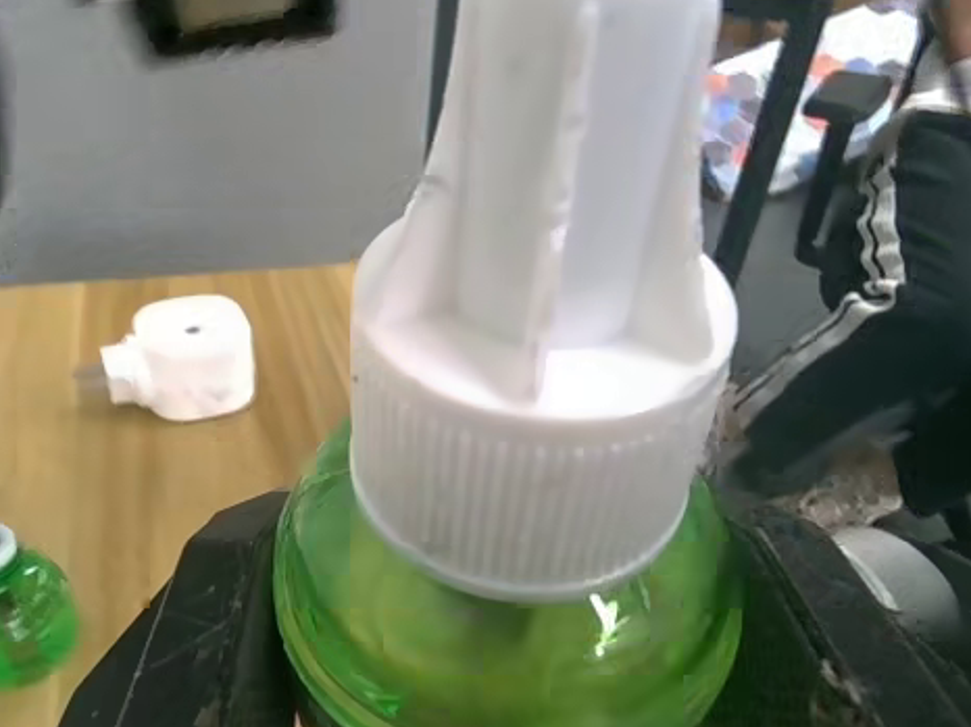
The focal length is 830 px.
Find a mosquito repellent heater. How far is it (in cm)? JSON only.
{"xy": [180, 357], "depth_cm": 36.9}
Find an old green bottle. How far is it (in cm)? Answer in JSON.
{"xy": [1, 605], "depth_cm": 24.8}
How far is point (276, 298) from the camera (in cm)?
50.1
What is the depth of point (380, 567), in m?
0.063
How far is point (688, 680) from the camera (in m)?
0.066
